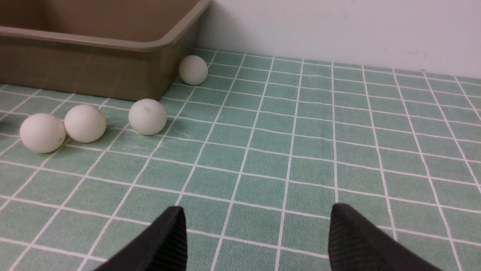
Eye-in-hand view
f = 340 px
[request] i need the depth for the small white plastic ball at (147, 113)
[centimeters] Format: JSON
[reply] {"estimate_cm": 35.4}
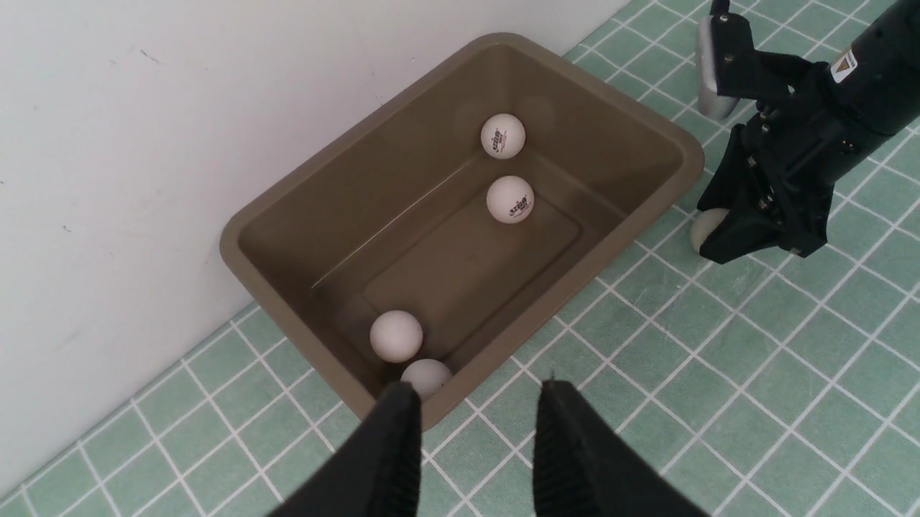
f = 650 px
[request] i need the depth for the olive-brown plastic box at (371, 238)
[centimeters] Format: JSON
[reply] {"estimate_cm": 57.4}
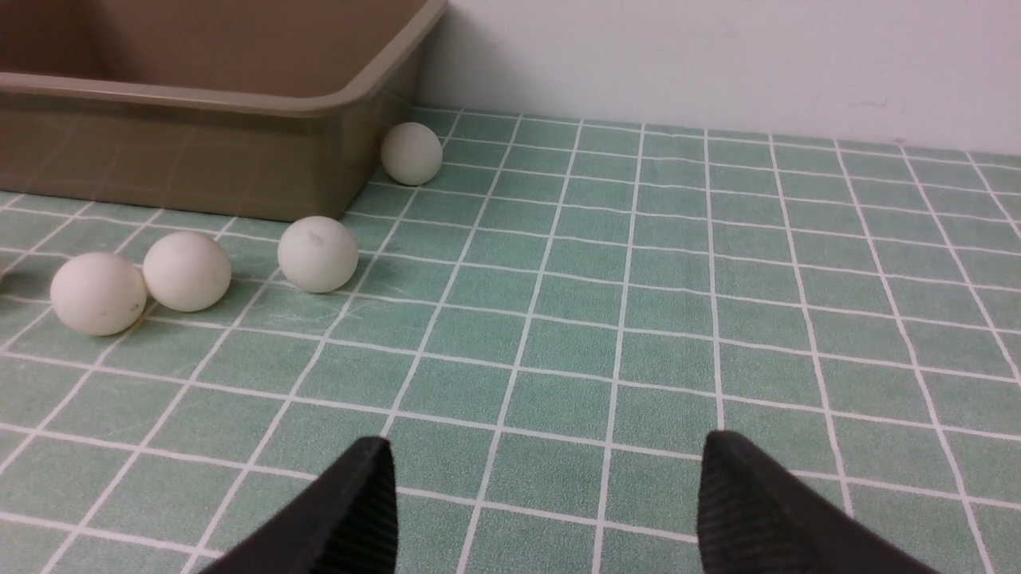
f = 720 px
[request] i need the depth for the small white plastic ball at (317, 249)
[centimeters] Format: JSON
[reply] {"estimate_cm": 35.7}
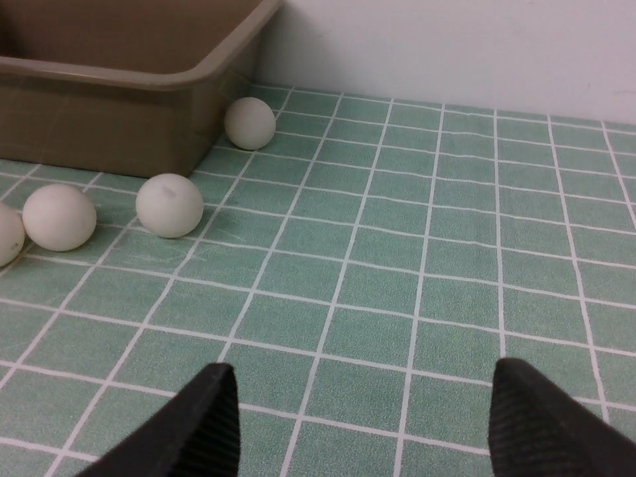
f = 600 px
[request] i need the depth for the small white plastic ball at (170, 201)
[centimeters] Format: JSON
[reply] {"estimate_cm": 35.4}
